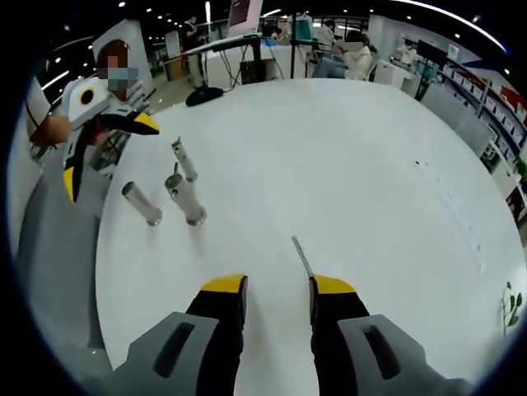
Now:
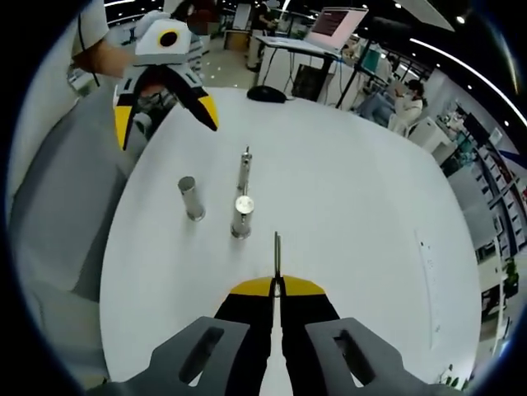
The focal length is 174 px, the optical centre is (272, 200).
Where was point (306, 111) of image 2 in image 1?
[249, 94]
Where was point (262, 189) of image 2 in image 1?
[212, 171]
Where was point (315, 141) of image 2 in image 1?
[260, 111]
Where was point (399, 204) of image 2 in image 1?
[375, 133]
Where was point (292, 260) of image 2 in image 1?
[262, 227]
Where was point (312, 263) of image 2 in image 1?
[288, 223]
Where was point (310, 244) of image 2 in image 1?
[279, 203]
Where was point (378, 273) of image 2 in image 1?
[380, 208]
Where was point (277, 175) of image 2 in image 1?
[225, 153]
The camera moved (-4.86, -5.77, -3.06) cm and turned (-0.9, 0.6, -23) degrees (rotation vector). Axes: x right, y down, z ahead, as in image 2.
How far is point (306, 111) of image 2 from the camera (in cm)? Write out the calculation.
In image 1: (249, 94)
Lens distortion: too large to triangulate
Estimated depth ≈ 43.9 cm
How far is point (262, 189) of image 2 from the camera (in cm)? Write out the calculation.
In image 1: (212, 171)
Lens distortion: small
Without the rotation = (212, 171) rotated by (0.9, -0.6, 23) degrees = (227, 146)
Disparity in y = 146 - 189 = -43 px
Pixels from centre = 146 - 200 = -54 px
Depth = (focal length * move down - pixels from centre * move ahead) / disparity = (174 * (-5.77) - (-54) * (-3.06)) / (-43) = (-1003.98 - 165.24) / (-43) = -1169.22 / (-43) = 27.2 cm
